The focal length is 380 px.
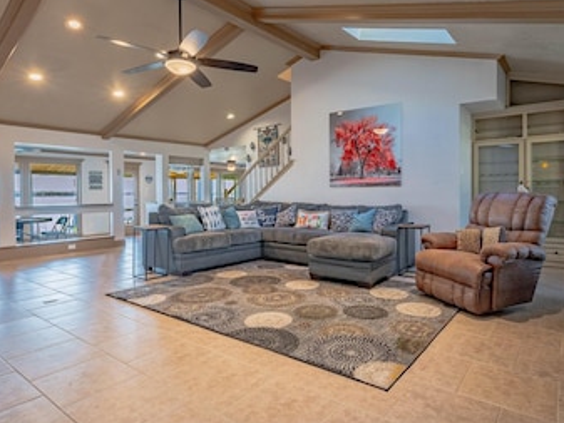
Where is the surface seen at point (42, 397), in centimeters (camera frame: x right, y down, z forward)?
(-128, 100, 221)

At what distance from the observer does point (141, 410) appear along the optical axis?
2.05 m

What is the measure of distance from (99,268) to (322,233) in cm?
332

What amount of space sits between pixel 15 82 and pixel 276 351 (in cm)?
561

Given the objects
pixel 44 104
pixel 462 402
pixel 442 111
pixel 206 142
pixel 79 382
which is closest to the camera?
pixel 462 402

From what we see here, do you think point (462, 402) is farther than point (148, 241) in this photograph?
No

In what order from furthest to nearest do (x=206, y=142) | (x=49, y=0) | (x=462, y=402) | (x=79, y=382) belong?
(x=206, y=142) → (x=49, y=0) → (x=79, y=382) → (x=462, y=402)

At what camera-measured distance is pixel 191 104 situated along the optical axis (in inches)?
298

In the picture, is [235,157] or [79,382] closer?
[79,382]

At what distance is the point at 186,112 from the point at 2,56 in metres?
3.34

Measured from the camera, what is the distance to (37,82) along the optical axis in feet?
19.0

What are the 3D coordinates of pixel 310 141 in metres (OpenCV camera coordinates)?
(0.53, -1.25, 6.69)

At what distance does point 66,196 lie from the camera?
34.6 ft

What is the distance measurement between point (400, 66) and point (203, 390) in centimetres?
521

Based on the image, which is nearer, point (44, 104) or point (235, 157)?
point (44, 104)

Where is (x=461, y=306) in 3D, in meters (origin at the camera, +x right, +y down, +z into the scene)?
(1.59, 0.83, 3.32)

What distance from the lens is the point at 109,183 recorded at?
26.6 ft

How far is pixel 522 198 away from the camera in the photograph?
3710mm

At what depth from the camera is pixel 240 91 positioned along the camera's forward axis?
751 cm

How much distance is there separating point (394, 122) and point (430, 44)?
4.09 ft

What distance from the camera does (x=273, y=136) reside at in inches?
347

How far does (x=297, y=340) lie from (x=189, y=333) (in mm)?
854

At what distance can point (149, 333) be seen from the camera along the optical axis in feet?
10.1
